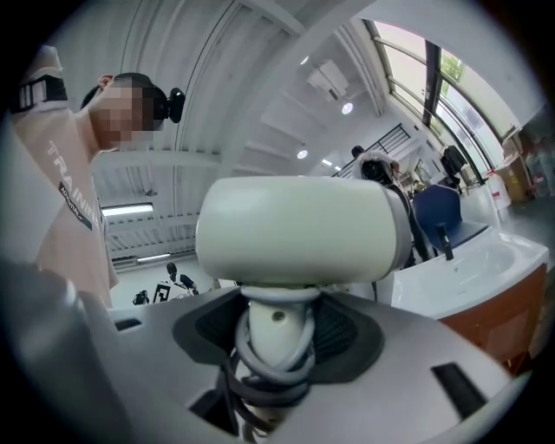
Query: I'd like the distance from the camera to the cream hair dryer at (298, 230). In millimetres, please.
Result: 61 millimetres
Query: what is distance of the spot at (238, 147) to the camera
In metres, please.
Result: 1.601 metres
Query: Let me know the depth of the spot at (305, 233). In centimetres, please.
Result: 6.1 centimetres
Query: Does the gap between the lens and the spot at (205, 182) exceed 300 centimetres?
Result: no
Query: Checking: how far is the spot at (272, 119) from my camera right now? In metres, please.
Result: 4.470 metres
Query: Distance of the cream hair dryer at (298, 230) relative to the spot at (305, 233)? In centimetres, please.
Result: 0.4 centimetres
